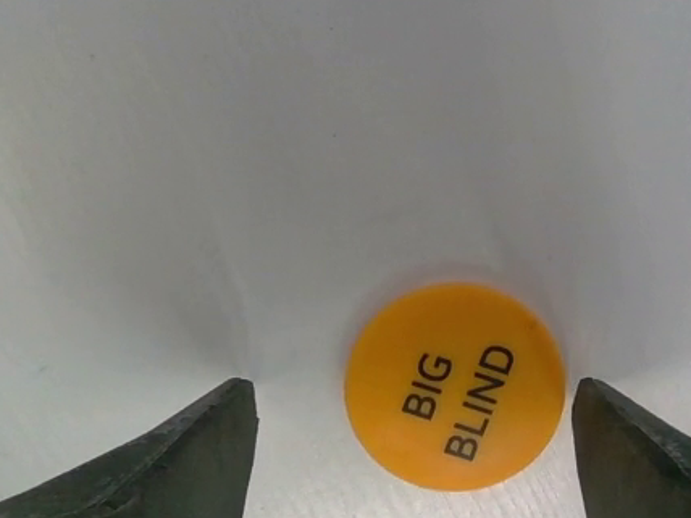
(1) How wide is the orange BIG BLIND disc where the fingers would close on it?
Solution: 1.8 in
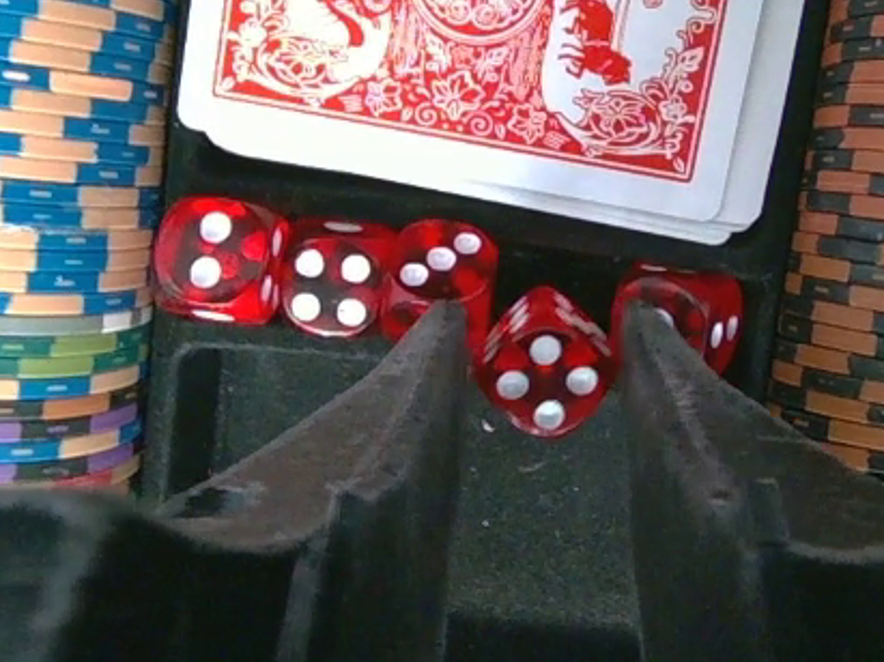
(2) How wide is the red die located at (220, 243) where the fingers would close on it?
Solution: 0.8 in
